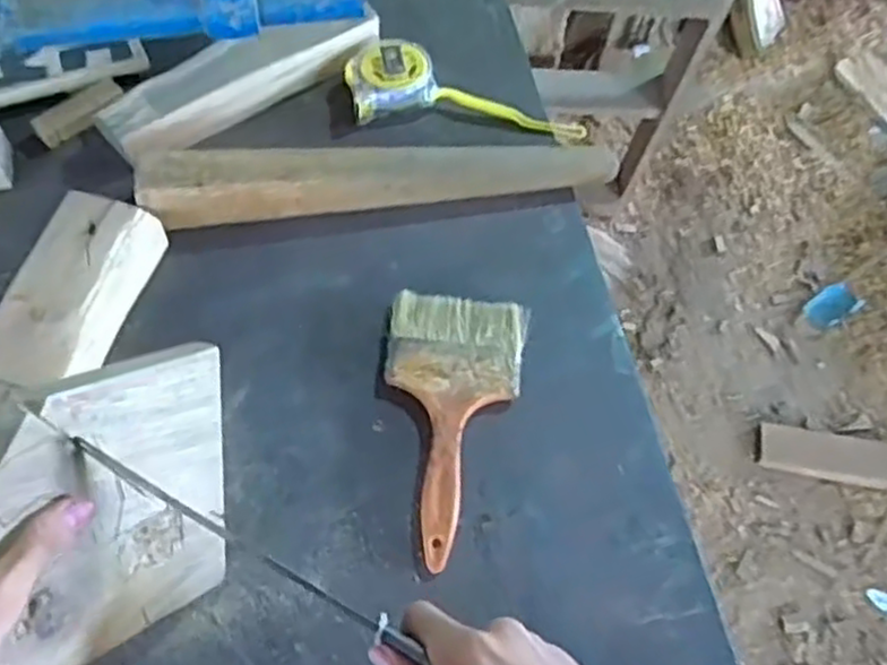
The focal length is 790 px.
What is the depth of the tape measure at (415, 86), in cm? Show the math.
Edge pixels: (353, 108), (586, 128)
Physical size across the line of sight ~ 19.4 cm
Size in pixels = sqrt((586 - 353)**2 + (128 - 108)**2) = 234 px
Distance = focal length * physical size / size in pixels = 790 * 19.4 / 234 = 65.5 cm
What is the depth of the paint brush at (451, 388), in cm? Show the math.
Edge pixels: (464, 297), (428, 572)
Physical size across the line of sight ~ 18.2 cm
Size in pixels = sqrt((464 - 428)**2 + (572 - 297)**2) = 277 px
Distance = focal length * physical size / size in pixels = 790 * 18.2 / 277 = 51.9 cm
